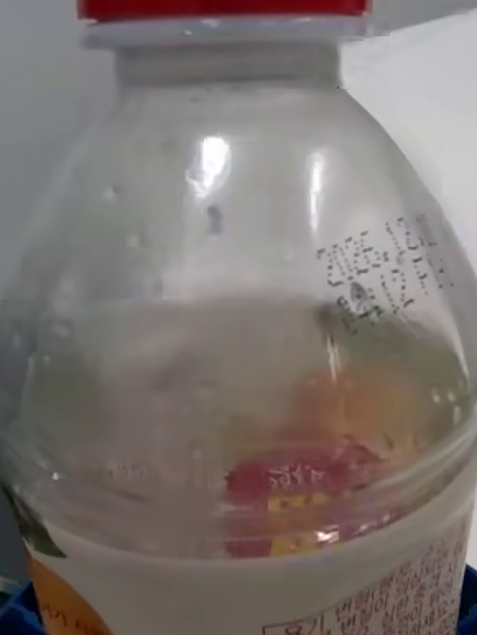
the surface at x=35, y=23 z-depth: 27.1 in
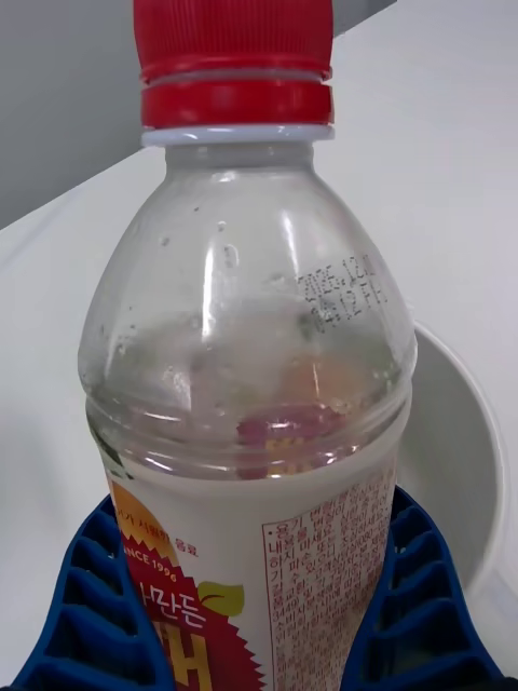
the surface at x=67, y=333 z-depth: 22.8 in
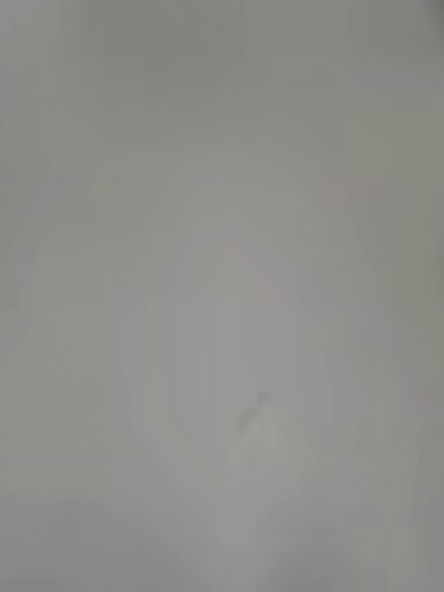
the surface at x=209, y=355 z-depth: 16.0 in
